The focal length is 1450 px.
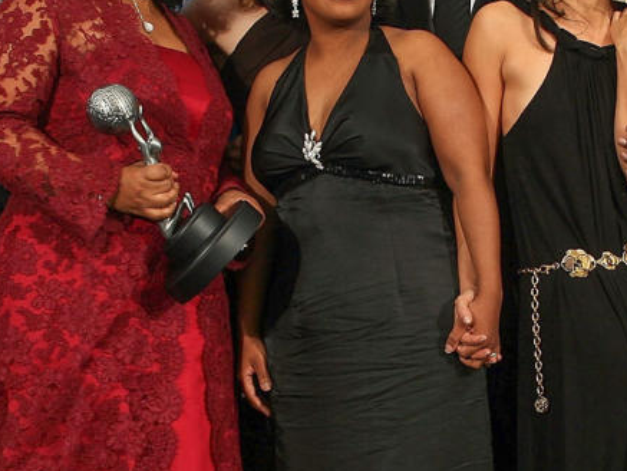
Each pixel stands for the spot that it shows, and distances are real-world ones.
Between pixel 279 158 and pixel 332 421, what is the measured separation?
581 millimetres

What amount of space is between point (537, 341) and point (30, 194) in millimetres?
1113

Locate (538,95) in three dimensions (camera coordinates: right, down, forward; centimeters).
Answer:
(49, -30, 313)

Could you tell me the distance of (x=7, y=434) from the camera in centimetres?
292

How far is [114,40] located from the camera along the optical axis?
3040 mm

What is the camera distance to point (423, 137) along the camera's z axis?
3128mm

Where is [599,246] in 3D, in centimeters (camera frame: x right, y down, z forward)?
(62, 2, 312)

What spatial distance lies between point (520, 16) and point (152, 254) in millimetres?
969

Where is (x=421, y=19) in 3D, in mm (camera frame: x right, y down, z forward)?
(286, -573, 3828)

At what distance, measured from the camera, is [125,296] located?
297cm

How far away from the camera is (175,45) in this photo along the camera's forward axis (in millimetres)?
3208

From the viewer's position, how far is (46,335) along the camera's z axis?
2931 mm

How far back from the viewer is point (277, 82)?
3.23 m

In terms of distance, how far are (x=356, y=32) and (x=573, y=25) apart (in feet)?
1.58

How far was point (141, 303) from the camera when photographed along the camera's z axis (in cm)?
299

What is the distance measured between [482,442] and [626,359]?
36cm

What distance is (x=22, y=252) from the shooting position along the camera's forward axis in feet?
9.74

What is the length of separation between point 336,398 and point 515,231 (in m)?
0.55
